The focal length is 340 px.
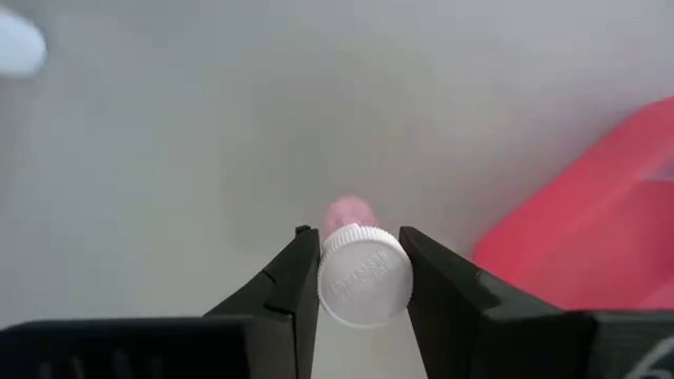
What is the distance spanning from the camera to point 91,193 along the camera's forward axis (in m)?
0.213

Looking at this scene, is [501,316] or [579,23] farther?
[579,23]

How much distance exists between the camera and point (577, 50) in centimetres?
22.5

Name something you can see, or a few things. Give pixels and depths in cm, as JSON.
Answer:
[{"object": "small pink bottle", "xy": [361, 267], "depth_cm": 9.1}]

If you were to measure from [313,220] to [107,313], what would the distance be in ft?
0.469

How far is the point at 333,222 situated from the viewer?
0.220m

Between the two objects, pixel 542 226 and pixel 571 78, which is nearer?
pixel 542 226

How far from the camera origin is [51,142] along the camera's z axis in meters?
0.211

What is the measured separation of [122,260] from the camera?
21.5cm

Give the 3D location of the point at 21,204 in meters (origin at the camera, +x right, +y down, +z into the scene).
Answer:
(-0.196, 0.009, 0.212)

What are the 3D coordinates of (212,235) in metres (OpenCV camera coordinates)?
(-0.079, 0.028, 0.217)

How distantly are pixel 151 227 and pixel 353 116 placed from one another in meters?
0.146

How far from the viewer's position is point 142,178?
21.4 centimetres

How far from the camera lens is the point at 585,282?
0.230m

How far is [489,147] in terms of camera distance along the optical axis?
225mm

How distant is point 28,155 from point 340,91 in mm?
198

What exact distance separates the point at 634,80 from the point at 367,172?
7.50 inches

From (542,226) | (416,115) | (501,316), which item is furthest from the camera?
(416,115)
